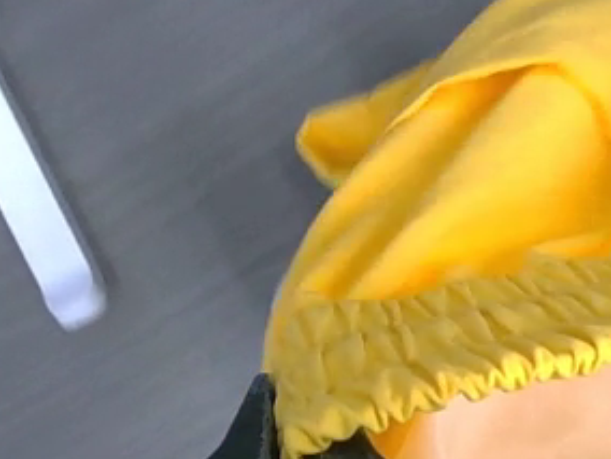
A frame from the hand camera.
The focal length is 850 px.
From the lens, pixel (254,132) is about 18.6 in away.
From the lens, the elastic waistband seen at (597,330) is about 5.3 in away.
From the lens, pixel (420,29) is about 18.4 in away.
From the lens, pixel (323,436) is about 4.4 in away.
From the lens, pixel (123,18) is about 18.8 in away.
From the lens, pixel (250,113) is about 18.6 in away.
